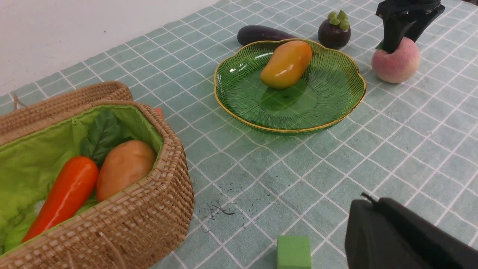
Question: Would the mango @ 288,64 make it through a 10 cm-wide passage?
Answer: Yes

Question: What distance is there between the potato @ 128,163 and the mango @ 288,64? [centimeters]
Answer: 30.0 cm

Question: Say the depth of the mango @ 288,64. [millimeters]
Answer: 535 mm

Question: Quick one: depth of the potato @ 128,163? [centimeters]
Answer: 35.5 cm

